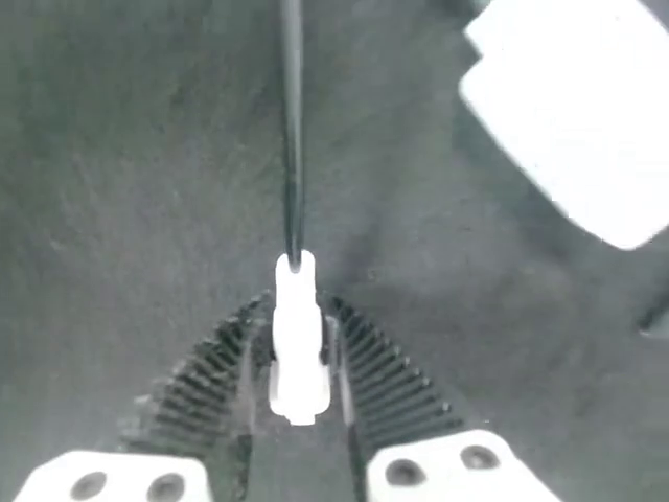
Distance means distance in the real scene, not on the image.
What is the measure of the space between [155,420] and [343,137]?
0.243ft

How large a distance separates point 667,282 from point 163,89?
5.59 inches

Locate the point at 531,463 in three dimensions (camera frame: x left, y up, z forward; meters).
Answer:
(-0.067, -0.072, 0.157)

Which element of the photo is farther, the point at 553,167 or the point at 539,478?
the point at 539,478

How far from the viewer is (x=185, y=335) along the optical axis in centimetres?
13.8

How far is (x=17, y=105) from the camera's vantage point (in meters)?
0.11

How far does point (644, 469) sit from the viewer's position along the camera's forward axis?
0.521 feet

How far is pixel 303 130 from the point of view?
11.5cm

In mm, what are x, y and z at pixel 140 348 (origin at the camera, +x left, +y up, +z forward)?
(55, -31, 140)

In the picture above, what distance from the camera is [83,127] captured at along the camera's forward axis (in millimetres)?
115

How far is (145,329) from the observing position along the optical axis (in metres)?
0.14

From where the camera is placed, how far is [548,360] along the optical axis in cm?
14.2

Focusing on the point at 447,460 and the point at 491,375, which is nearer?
the point at 447,460

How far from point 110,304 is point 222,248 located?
3.7 cm

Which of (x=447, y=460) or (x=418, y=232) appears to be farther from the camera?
(x=418, y=232)

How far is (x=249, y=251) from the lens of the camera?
12.8 centimetres

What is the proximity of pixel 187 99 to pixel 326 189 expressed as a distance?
40 millimetres

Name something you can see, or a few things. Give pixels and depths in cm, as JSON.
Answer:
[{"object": "small white plug", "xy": [298, 346], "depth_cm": 11.6}, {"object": "white outlet socket", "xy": [574, 116], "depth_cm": 9.5}]
